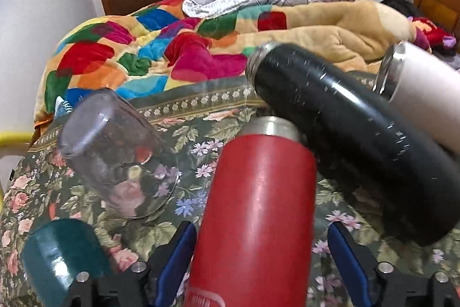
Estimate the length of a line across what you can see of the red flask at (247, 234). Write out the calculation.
Actual size ≈ 5.4 cm
Edge pixels: (199, 228), (312, 243)
Apparent size = sqrt((312 - 199)^2 + (243 - 228)^2) = 114 px
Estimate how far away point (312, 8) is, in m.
0.46
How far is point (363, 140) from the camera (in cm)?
12.3
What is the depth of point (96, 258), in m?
0.09
